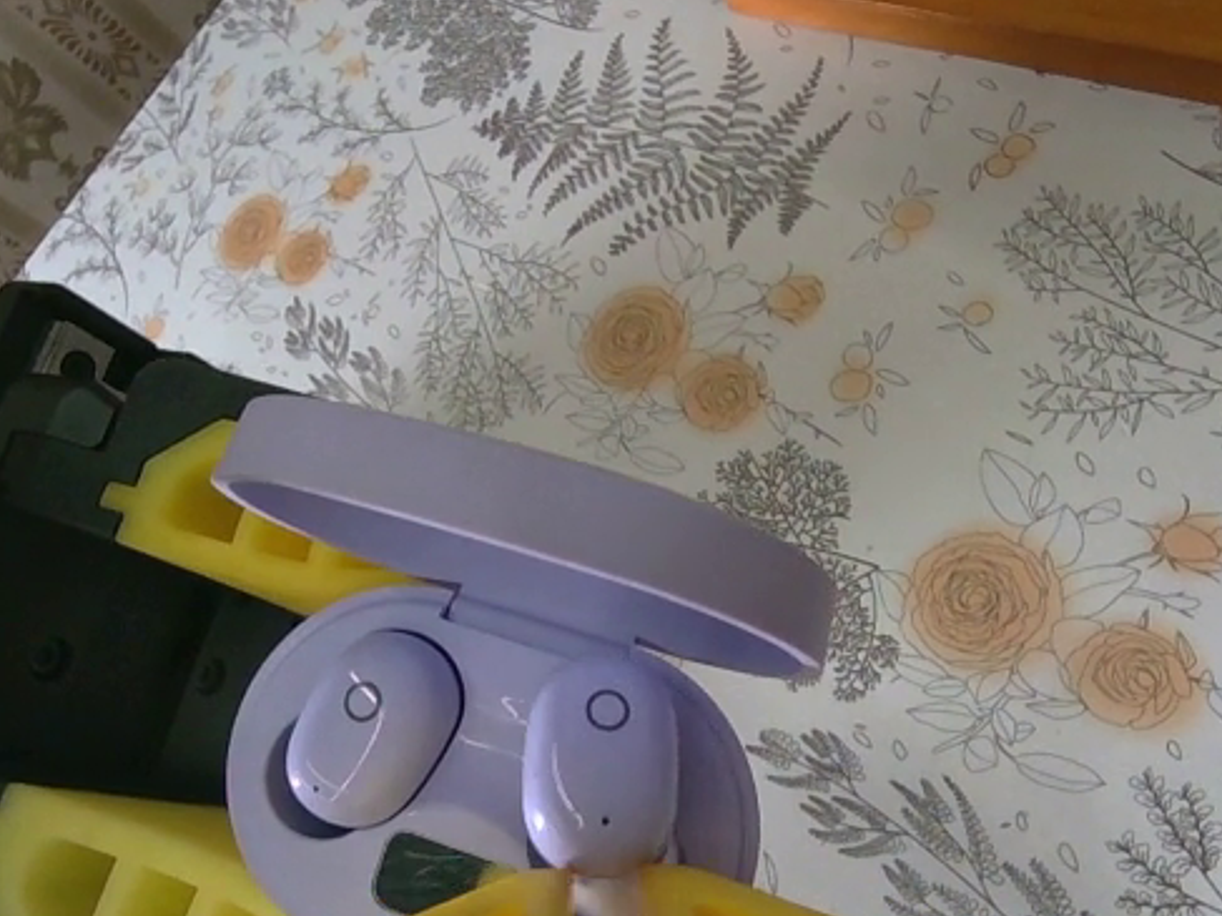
Fingers open to 3 centimetres. Is the small lilac earbud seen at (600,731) too wide for them? Yes or no?
no
To get the lavender charging case seen at (528,523) onto the small lilac earbud, is the required image direction down or up?
down
